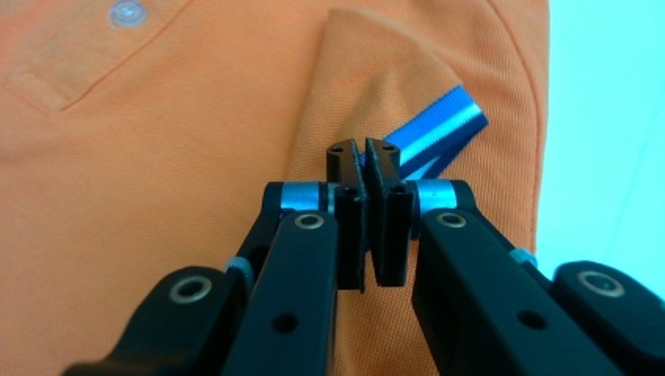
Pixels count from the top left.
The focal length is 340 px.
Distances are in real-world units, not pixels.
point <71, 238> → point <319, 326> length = 10 cm
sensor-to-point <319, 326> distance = 5 cm
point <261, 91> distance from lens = 13 cm
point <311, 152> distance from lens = 12 cm
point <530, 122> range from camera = 13 cm
